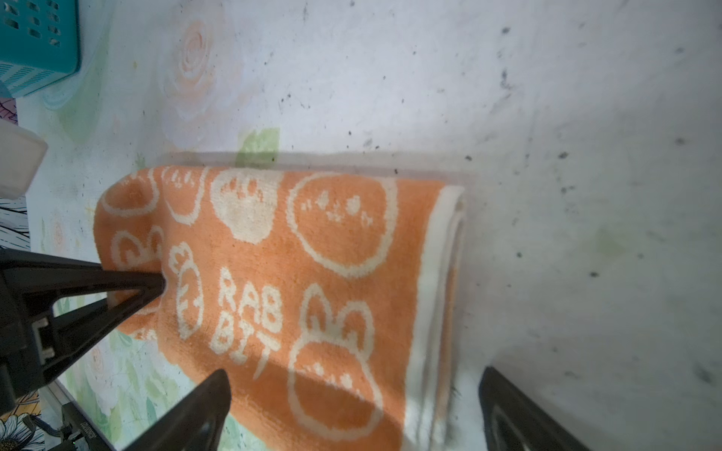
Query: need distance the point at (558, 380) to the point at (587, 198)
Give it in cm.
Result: 5.7 centimeters
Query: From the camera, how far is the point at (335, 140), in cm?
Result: 12.1 centimeters
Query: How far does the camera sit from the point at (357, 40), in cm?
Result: 11.2 centimeters
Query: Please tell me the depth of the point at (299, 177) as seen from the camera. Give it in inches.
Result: 4.6 inches
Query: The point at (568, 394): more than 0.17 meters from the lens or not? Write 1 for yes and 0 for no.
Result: 0
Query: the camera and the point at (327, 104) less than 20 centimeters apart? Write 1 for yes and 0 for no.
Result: 1
